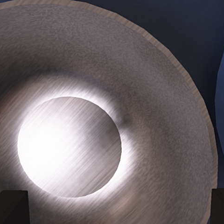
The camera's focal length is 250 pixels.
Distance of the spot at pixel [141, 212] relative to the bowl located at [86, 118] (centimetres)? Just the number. 7.8
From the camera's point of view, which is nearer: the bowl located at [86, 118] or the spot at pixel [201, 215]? spot at pixel [201, 215]
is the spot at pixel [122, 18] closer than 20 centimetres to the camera yes
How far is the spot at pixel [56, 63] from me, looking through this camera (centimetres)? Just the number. 17.2
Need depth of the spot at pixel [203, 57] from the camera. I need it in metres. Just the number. 0.179
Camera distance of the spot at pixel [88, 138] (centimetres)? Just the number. 18.9
